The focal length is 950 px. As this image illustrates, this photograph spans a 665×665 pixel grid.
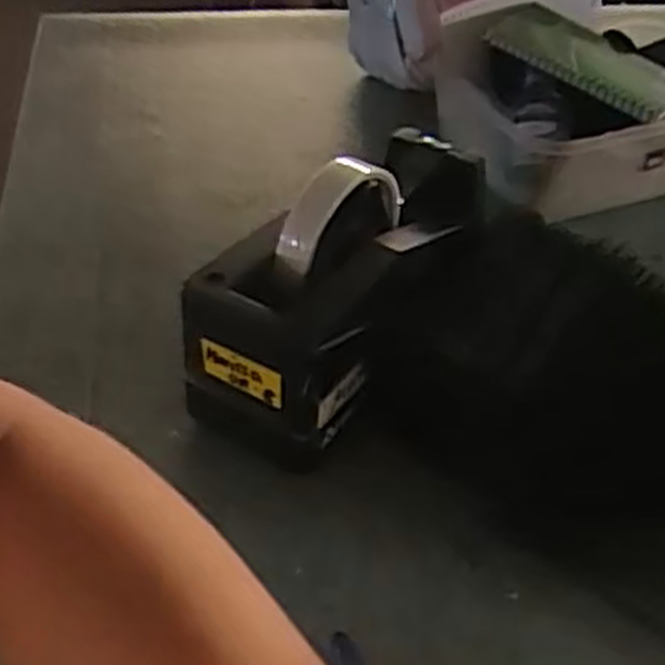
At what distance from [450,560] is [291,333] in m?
0.127

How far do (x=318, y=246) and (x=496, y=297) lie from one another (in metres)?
0.094

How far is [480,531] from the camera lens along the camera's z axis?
0.443 m

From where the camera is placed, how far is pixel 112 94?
0.754 meters

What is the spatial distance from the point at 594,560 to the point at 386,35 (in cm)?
50.5

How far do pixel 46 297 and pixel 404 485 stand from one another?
0.272 m

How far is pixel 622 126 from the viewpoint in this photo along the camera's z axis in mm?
623

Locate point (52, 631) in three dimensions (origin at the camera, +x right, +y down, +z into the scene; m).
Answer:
(-0.071, 0.075, 0.244)

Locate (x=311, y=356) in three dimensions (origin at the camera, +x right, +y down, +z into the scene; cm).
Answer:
(-0.9, 1.0, 41.7)

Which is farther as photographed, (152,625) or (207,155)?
(207,155)

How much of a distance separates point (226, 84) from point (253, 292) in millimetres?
429

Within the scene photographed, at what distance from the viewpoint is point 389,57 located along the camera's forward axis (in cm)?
79.0

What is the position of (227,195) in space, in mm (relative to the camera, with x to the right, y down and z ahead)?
(-75, -98, 669)

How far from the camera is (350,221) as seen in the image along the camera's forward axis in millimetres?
462

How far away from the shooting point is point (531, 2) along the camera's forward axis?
716mm

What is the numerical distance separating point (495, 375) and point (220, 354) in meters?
0.129

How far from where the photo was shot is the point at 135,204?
26.17 inches

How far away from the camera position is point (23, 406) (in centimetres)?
29.2

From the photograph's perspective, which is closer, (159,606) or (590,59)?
(159,606)

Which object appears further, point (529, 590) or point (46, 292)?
point (46, 292)

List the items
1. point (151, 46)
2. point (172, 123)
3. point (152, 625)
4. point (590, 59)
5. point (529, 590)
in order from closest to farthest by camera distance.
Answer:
1. point (152, 625)
2. point (529, 590)
3. point (590, 59)
4. point (172, 123)
5. point (151, 46)

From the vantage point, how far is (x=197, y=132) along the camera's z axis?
75.1cm

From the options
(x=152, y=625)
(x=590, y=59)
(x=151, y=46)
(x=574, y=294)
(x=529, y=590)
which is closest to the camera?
(x=152, y=625)
